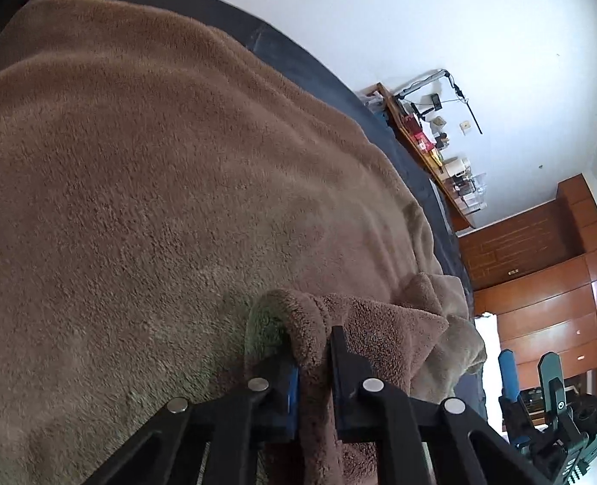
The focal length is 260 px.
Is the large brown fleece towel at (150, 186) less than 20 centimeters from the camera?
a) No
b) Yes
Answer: b)
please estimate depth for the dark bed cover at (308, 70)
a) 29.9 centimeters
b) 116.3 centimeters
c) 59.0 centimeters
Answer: a)
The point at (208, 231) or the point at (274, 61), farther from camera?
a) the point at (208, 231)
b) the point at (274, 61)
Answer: b)
